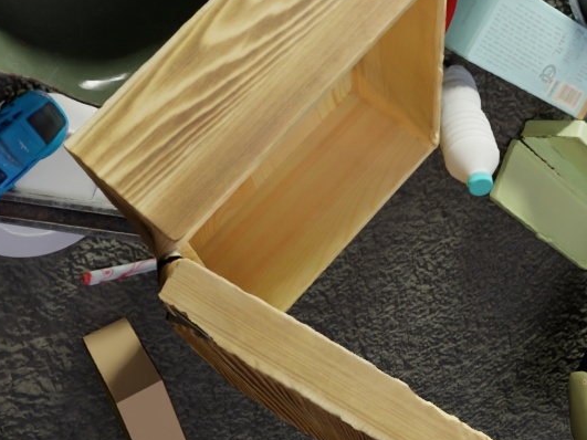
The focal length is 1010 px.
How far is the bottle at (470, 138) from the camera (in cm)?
84.6
